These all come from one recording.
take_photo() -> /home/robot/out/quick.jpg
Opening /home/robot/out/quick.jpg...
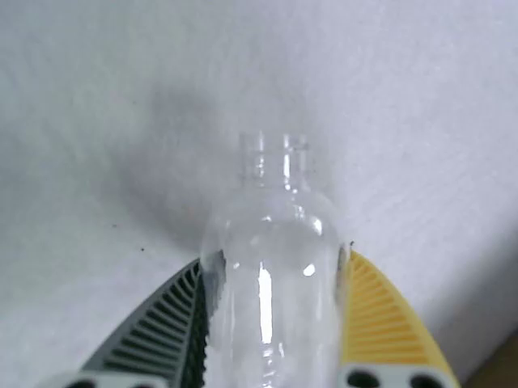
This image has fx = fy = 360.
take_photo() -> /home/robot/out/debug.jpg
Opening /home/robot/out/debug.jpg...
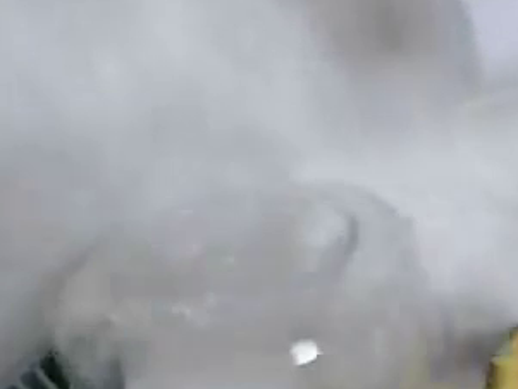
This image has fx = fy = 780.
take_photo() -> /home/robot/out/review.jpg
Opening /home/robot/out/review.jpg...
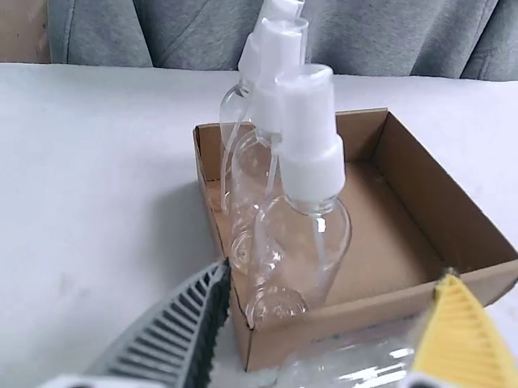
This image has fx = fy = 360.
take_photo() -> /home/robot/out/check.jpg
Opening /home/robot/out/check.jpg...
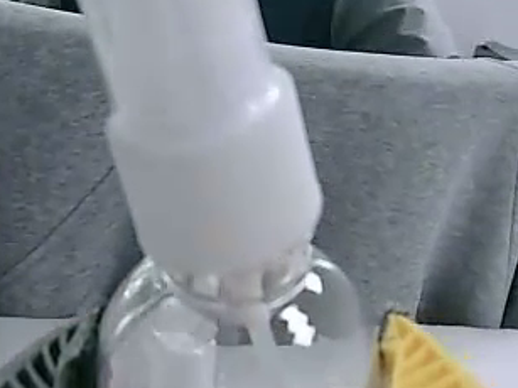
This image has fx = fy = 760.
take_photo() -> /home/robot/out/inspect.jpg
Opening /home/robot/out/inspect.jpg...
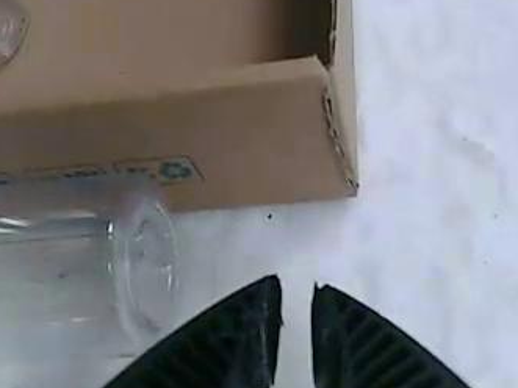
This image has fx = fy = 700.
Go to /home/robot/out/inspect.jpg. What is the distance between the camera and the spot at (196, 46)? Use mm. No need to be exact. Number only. 224
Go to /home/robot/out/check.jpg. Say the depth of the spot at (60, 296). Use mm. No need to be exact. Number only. 514
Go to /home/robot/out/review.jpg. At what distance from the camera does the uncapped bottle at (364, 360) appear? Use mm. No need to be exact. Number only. 215
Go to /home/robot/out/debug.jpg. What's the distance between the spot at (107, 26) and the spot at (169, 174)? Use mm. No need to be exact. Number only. 22
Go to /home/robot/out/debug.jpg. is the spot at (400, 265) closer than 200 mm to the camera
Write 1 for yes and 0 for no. 1
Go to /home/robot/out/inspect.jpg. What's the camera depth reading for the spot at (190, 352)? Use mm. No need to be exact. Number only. 115
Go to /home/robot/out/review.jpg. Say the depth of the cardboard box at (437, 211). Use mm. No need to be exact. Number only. 285
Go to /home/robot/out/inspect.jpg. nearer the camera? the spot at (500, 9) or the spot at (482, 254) spot at (482, 254)
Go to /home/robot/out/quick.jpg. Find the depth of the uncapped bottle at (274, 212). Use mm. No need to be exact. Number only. 113
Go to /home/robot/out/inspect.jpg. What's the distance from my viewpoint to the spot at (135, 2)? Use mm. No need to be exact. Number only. 240
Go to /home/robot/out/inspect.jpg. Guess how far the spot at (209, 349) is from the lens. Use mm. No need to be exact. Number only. 116
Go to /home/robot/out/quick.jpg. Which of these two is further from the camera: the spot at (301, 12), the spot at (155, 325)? spot at (301, 12)
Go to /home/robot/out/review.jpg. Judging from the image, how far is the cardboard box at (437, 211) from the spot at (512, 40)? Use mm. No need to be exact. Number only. 330
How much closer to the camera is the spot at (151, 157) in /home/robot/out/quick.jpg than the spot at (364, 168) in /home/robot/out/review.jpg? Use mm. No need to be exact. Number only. 236
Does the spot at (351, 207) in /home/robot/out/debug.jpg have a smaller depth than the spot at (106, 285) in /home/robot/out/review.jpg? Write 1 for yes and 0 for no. 1
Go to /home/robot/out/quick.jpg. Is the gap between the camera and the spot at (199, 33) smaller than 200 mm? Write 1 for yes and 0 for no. 1
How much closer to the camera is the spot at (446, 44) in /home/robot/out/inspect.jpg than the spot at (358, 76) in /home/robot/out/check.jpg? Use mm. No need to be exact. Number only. 282
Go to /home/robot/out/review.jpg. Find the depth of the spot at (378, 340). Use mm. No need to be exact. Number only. 223
